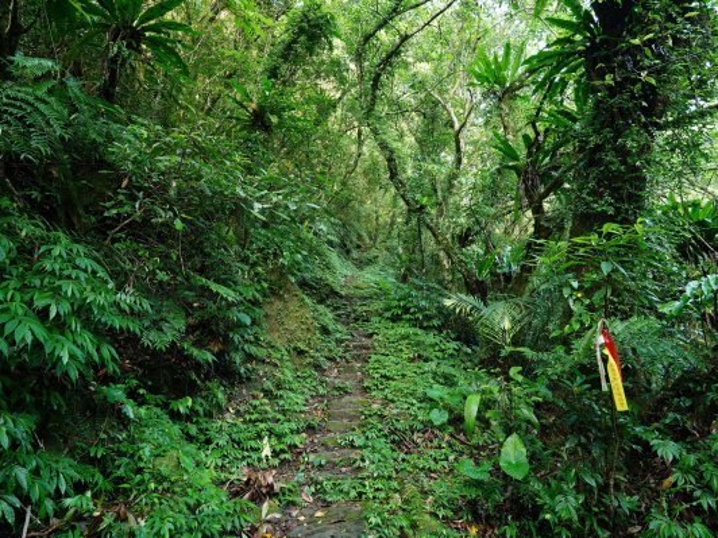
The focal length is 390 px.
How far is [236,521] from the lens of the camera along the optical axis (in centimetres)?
254

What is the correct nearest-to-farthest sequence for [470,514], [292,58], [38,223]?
1. [38,223]
2. [470,514]
3. [292,58]

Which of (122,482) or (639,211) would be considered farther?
(639,211)

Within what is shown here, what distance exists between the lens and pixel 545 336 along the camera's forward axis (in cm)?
488

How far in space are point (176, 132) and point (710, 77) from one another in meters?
5.16

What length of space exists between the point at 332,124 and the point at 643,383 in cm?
1116

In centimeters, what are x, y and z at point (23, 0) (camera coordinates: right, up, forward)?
(-329, 263, 375)

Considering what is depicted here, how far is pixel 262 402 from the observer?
4101 millimetres

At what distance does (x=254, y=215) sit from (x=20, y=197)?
1792mm

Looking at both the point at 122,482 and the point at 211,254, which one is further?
the point at 211,254

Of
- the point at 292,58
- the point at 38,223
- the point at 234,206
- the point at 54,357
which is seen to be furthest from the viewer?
the point at 292,58

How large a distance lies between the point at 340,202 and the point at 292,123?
8.39m

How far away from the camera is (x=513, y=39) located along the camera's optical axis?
1029cm

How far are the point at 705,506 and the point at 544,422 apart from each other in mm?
1212

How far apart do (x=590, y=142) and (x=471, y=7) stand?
464 cm

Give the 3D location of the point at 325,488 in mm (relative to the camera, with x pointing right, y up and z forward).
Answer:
(-271, -1775, 3162)

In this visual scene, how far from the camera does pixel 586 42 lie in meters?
4.45

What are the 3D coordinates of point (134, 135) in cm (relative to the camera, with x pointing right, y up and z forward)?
(-208, 124, 357)

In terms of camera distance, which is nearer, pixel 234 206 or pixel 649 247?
pixel 649 247

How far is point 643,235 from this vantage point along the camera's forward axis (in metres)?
2.77

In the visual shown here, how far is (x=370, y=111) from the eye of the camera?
7931 mm

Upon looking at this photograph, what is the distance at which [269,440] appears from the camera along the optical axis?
3.62 meters

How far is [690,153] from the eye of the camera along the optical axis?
12.8ft
